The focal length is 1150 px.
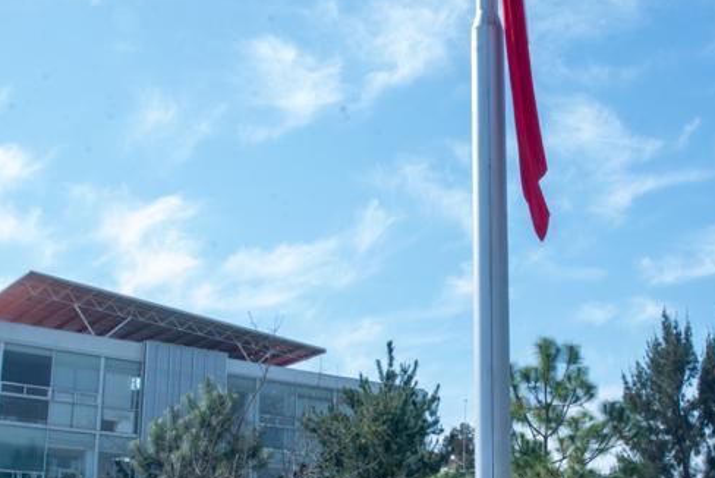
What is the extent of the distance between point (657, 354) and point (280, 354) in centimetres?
2175

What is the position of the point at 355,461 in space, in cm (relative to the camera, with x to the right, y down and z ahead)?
(-7, 653, 3350)

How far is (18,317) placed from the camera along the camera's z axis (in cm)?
4921

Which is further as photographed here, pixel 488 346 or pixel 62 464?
pixel 62 464

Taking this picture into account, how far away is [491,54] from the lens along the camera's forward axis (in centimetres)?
1856

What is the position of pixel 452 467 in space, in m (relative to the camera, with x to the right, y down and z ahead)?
(2.96, 7.17, 35.58)

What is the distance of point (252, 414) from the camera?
142ft

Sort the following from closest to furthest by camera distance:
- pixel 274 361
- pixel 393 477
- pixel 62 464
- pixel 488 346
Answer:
1. pixel 488 346
2. pixel 393 477
3. pixel 62 464
4. pixel 274 361

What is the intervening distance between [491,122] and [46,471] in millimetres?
27505

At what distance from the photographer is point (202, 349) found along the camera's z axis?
46.2 m

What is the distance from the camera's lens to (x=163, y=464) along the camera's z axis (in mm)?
32220

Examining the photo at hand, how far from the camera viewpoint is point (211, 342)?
48.9 meters

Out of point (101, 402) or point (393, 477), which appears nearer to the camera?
point (393, 477)

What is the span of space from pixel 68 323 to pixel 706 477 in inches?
1285

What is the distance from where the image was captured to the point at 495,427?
1677 cm

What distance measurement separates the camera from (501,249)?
698 inches

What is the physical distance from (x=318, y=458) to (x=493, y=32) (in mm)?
19083

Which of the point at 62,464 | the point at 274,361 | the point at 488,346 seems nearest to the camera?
the point at 488,346

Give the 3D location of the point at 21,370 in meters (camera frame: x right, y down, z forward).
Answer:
(-11.56, 4.58, 40.65)

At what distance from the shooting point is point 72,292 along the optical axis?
149 feet

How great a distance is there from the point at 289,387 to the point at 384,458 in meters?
14.1

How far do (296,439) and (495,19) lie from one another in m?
26.3

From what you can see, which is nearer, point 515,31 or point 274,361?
point 515,31
